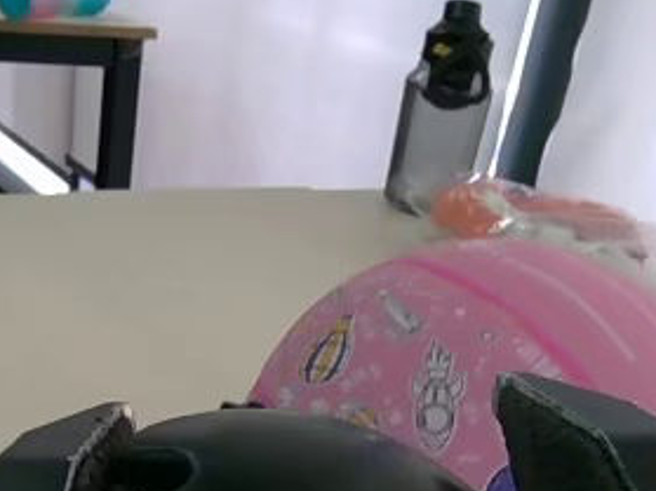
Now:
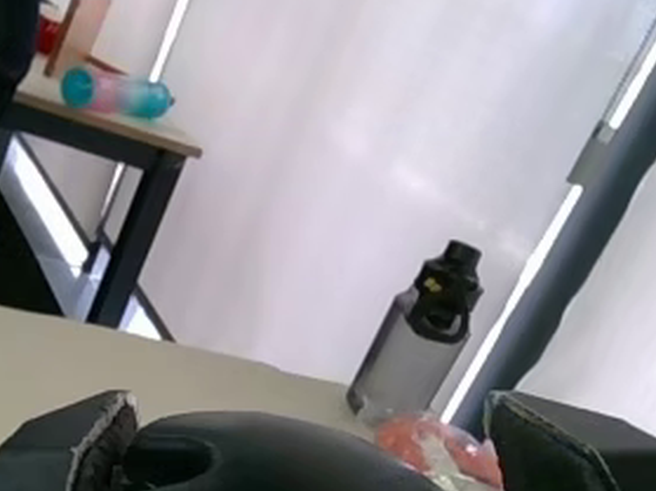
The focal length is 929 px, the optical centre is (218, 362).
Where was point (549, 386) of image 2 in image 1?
[579, 133]
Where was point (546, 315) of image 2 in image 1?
[559, 52]
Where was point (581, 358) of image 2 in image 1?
[606, 92]
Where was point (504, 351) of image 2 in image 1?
[524, 113]
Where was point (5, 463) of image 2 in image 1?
on the gripper
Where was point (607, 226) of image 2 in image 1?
out of view
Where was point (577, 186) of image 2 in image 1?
out of view
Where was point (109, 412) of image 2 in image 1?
on the gripper
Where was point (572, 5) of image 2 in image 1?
out of view
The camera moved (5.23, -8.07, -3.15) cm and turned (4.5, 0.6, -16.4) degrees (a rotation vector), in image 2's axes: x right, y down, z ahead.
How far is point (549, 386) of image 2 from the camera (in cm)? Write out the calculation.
Match in image 1: (579, 133)
Lens distortion: small
With the camera's turn undone = (579, 133) rotated by (-4.5, -0.6, 16.4) degrees = (603, 316)
Disparity in y = 316 - 386 = -70 px
Pixels from centre = 316 - 362 = -46 px
Depth = (focal length * move down - pixels from centre * move ahead) / disparity = (929 * (-8.07) - (-46) * (-3.15)) / (-70) = (-7497.03 - 144.9) / (-70) = -7641.93 / (-70) = 109.2 cm
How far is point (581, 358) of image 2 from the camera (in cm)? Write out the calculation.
Match in image 1: (606, 92)
Lens distortion: small
With the camera's turn undone = (606, 92) rotated by (-4.5, -0.6, 16.4) degrees = (638, 285)
Disparity in y = 285 - 358 = -73 px
Pixels from centre = 285 - 362 = -77 px
Depth = (focal length * move down - pixels from centre * move ahead) / disparity = (929 * (-8.07) - (-77) * (-3.15)) / (-73) = (-7497.03 - 242.55) / (-73) = -7739.58 / (-73) = 106.0 cm
